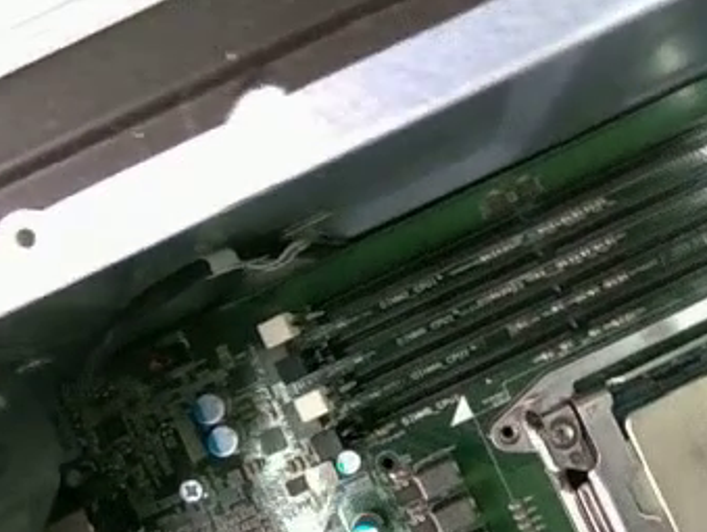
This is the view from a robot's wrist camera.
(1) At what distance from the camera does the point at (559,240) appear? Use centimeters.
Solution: Depth: 21.3 cm.
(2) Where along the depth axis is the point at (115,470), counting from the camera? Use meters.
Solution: Approximately 0.226 m.
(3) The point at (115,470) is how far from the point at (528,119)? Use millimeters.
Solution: They're about 141 mm apart.
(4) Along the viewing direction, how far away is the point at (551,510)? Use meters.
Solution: Its depth is about 0.212 m.
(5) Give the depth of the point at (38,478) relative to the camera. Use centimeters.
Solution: Maybe 17.0 cm.
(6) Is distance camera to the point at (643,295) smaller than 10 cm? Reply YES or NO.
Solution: NO
